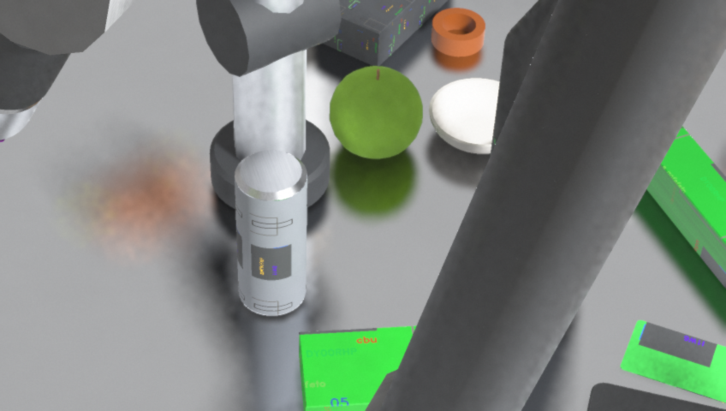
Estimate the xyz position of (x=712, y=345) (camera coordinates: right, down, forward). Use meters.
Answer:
(0.271, 0.109, 1.194)

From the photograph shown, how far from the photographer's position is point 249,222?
1.130 meters

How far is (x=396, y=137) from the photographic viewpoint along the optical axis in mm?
1291

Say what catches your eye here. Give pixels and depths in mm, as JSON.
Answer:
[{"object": "box", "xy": [348, 365], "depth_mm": 1134}]

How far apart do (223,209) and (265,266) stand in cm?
14.0

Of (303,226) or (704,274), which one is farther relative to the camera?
(704,274)

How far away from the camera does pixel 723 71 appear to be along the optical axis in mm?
1434

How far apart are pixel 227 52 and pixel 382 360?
26.2 centimetres

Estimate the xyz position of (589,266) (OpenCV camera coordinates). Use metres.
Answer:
(0.106, 0.029, 0.718)

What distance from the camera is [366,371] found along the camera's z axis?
1.131 meters

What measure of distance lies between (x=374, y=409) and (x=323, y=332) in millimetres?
234

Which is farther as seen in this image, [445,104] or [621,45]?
[445,104]

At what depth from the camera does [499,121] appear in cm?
110.8

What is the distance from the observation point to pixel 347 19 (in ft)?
4.608

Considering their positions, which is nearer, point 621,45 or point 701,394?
point 621,45

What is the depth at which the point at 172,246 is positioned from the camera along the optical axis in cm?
125.1

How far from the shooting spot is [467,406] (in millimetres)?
804

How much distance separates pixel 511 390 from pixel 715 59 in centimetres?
23.9
